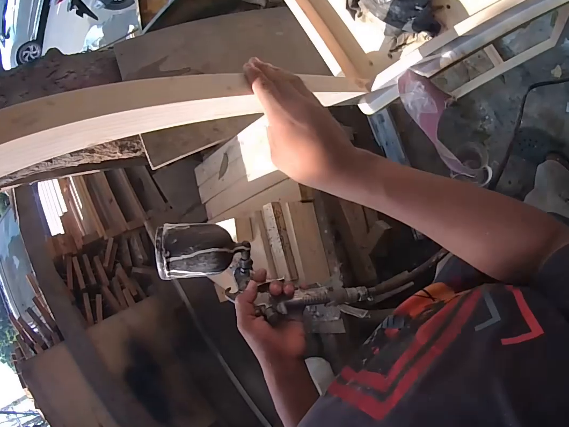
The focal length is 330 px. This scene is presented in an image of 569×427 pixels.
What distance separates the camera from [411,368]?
0.22 metres

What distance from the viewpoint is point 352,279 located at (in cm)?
145.0

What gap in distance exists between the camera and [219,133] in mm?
1171

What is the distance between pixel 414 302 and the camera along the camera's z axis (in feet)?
1.18

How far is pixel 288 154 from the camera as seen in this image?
0.34 m

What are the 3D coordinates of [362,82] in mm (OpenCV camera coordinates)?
(133, -240, 552)

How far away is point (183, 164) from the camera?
1521 mm

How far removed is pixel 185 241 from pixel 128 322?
37.99 inches

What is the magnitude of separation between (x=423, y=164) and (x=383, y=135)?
22.6 centimetres

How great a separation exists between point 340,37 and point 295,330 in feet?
1.84

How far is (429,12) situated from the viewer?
47.0 cm

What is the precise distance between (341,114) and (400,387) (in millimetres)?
1361

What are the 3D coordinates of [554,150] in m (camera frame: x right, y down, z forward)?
(0.990, -0.258, 0.912)

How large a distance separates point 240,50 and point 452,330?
1348mm

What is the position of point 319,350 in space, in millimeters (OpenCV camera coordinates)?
(113, 490, 1112)

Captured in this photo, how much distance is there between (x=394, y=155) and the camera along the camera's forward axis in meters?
1.33

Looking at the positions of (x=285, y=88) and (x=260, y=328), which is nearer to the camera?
(x=285, y=88)

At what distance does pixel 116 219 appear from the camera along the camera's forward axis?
1.54 metres

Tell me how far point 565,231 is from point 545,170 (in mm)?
584
